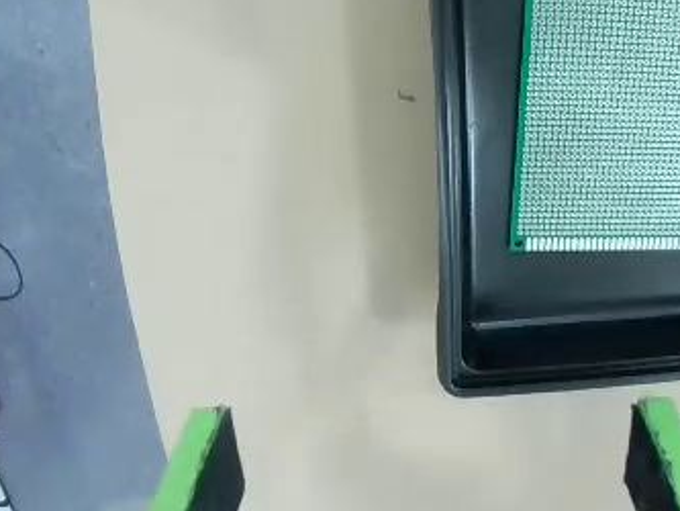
Q: Which is closest to the camera between the BCB at (629, 80) and point (186, 193)?
A: BCB at (629, 80)
Q: Which is closest to the camera between point (319, 123) and point (413, 499)?
A: point (319, 123)
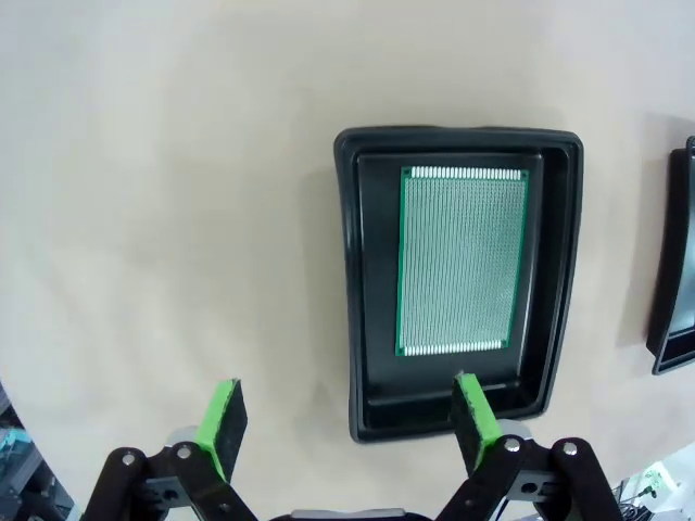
Q: Which is closest to the camera between point (472, 343) and point (277, 193)?
A: point (277, 193)
Q: Which is closest to the camera between the flat green BCB at (460, 261) and point (482, 470)?
A: point (482, 470)
